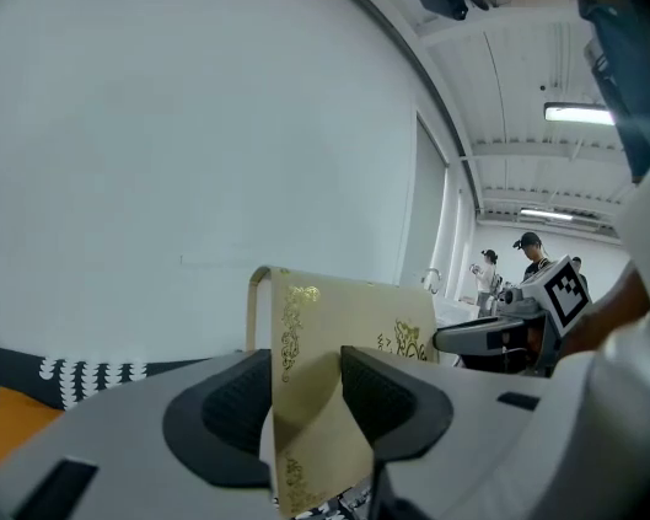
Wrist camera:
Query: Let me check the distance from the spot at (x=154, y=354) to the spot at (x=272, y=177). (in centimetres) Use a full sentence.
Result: The direct distance between the spot at (x=154, y=354) and the spot at (x=272, y=177) works out to 59.5 centimetres.
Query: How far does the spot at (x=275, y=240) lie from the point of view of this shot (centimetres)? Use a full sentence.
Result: The spot at (x=275, y=240) is at a depth of 55.3 centimetres.
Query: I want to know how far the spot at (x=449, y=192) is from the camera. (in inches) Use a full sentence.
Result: Relative to the camera, the spot at (x=449, y=192) sits at a depth of 76.3 inches.
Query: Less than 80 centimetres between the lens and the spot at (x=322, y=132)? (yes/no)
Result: yes
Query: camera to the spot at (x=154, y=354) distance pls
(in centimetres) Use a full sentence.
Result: The spot at (x=154, y=354) has a depth from the camera of 33.8 centimetres.
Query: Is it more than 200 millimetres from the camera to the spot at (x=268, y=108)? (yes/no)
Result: yes
